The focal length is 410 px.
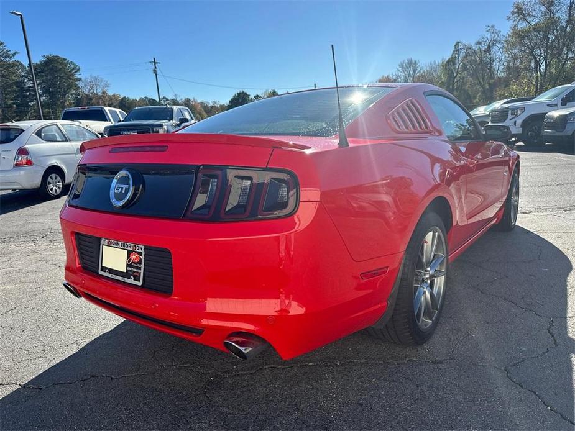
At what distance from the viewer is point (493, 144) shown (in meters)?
3.85

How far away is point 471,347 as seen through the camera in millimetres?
2396

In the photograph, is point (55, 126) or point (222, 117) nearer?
point (222, 117)

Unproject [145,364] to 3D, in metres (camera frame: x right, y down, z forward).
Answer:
(-0.82, 0.86, 2.35)

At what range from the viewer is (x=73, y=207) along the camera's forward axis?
7.67ft

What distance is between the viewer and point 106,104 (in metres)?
59.3

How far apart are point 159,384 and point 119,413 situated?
9.8 inches

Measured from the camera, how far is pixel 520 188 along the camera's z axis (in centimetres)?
701

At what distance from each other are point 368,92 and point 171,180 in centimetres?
151

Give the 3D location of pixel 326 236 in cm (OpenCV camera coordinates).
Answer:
(16, 9, 172)

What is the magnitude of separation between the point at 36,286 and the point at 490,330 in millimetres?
3621

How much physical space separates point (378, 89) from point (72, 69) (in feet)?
214

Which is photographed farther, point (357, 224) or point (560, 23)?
point (560, 23)

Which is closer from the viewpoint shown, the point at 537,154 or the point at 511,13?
the point at 537,154

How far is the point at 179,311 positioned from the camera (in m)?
1.79

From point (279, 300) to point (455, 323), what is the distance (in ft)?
5.14

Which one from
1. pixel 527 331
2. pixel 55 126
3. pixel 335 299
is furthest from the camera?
pixel 55 126

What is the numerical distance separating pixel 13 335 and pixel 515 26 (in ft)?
125

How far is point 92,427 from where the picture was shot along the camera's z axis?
187 centimetres

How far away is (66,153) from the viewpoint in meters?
8.03

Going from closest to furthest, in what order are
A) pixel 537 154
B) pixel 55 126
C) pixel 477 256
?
pixel 477 256, pixel 55 126, pixel 537 154

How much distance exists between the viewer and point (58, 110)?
176ft

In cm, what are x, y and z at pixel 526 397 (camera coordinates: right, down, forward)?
(114, 87, 195)
